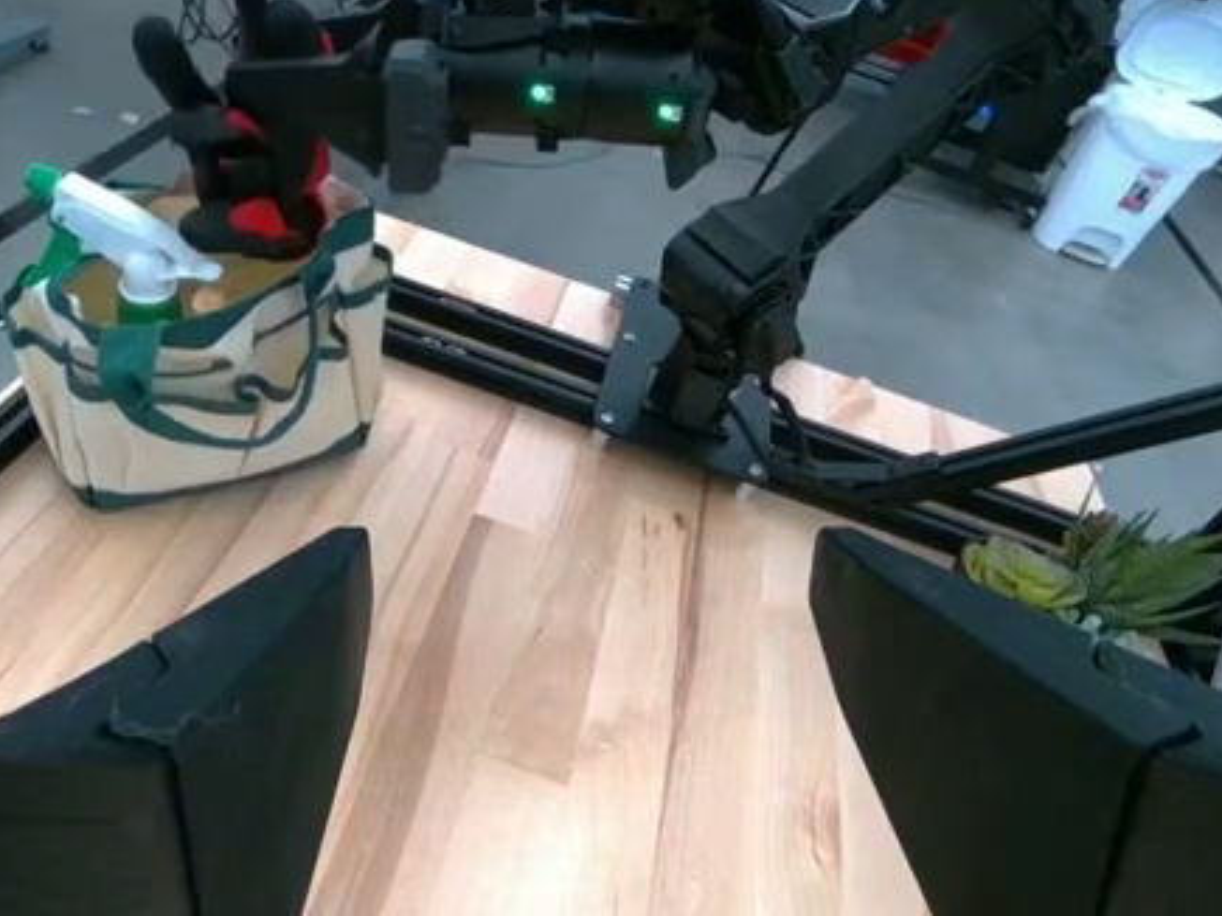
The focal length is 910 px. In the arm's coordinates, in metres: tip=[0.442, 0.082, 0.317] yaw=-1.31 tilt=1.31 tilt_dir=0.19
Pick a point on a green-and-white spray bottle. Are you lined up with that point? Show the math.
Green-and-white spray bottle: at (108, 217)
Going straight down, the gripper lands: below the image
Error right in the image ≈ -0.172 m
Error up in the image ≈ 0.313 m
Image right, in the arm's axes = (cos(yaw), sin(yaw)) = (cos(-1.31), sin(-1.31)) = (0.258, -0.966)
Image up, in the arm's axes = (-sin(yaw), cos(yaw)) = (0.966, 0.258)
Move = error right * image right + error up * image up = -0.172 * (0.258, -0.966) + 0.313 * (0.966, 0.258) = (0.258, 0.247) m
New position = tip + move = (0.442, 0.082) + (0.258, 0.247) = (0.700, 0.329) m
Length of the move = sqrt(0.258^2 + 0.247^2) = 0.357 m
Lined up (within 0.02 m)? 0.357 >= 0.02, so no
